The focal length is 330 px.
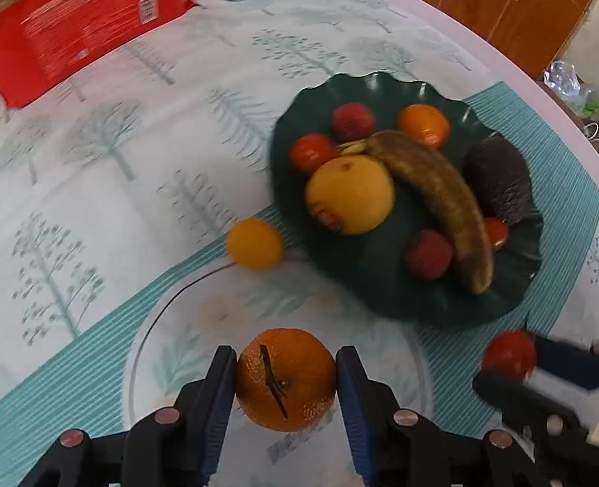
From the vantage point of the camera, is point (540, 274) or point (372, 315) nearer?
point (372, 315)

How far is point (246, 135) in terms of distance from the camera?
10.49 inches

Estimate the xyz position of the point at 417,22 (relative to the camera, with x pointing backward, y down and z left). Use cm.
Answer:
(-41.3, -36.2, -19.5)

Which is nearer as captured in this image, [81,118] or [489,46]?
[81,118]

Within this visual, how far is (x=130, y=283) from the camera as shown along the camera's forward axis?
0.666ft

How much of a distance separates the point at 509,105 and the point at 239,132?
0.360m

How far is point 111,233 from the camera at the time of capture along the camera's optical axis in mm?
217

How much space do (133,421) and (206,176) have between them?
187mm

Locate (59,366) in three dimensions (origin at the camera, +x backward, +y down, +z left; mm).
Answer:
(-171, 83, 169)

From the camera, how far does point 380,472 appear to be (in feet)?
0.200

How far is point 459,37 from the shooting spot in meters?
0.416

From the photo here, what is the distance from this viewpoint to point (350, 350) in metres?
0.114

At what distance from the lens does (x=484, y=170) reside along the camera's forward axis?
219mm

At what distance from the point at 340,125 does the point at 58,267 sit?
0.814 feet

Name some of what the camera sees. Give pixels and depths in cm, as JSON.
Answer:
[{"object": "pale tree-print cloth", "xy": [114, 149], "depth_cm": 25.0}]

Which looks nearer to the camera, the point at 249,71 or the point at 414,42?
the point at 249,71

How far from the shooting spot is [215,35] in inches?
13.26

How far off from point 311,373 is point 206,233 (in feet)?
0.482
